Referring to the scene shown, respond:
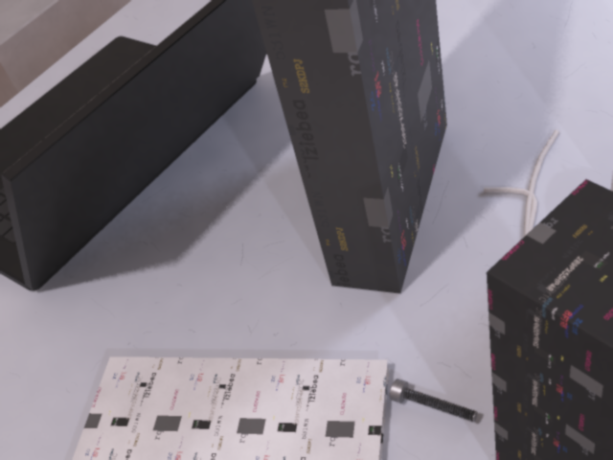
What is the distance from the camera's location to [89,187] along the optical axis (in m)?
0.606

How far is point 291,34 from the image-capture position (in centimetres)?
43.3

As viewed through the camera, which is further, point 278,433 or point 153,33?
point 153,33

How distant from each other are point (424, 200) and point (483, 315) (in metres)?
0.122

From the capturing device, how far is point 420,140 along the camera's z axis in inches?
23.63

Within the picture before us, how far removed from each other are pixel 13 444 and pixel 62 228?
16.7cm

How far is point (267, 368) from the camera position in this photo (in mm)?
547

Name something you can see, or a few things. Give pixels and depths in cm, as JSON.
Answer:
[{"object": "laptop", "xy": [116, 133], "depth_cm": 57.8}]

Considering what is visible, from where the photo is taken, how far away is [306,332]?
57.6 centimetres

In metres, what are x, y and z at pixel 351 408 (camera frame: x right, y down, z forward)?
(0.030, 0.118, 0.512)

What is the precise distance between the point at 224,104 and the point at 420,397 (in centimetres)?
38.3

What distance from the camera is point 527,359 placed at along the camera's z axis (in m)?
0.360

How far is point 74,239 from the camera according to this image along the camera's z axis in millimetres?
657

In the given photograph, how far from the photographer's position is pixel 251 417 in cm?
52.3

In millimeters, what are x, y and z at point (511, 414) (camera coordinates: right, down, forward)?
(109, 98, 409)

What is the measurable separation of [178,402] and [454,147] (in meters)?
0.325

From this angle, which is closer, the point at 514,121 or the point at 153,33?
the point at 514,121

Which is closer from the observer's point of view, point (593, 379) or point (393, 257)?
point (593, 379)
